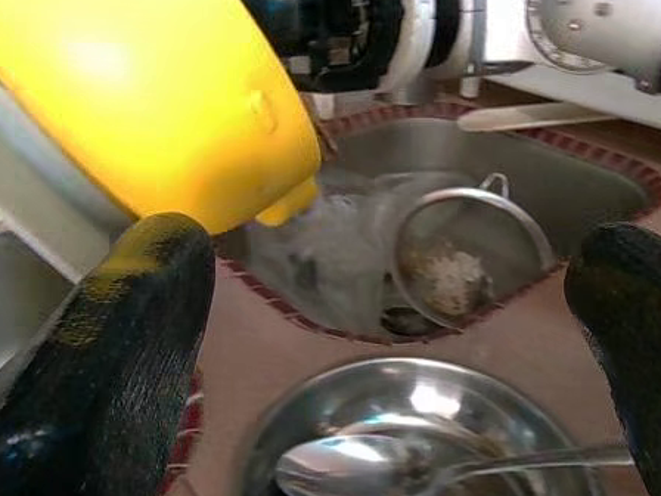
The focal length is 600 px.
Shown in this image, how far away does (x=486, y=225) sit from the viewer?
0.662m

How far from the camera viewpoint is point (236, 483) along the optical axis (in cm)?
24.3

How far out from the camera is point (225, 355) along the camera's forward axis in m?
0.336

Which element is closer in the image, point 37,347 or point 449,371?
point 37,347

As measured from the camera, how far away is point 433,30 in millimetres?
253

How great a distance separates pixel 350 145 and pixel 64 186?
0.555m

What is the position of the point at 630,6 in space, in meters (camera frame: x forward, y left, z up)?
(0.228, -0.121, 0.097)

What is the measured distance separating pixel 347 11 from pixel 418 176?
1.637 ft

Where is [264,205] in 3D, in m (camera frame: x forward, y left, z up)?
(0.165, 0.018, 0.012)

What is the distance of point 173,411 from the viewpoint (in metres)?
0.085

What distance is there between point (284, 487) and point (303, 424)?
0.094 feet

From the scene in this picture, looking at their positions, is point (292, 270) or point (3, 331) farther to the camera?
point (292, 270)

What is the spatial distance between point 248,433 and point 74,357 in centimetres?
23.9

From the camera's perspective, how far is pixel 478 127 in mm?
648

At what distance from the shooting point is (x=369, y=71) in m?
0.246

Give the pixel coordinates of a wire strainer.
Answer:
(459,253)

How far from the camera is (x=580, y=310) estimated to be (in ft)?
0.325
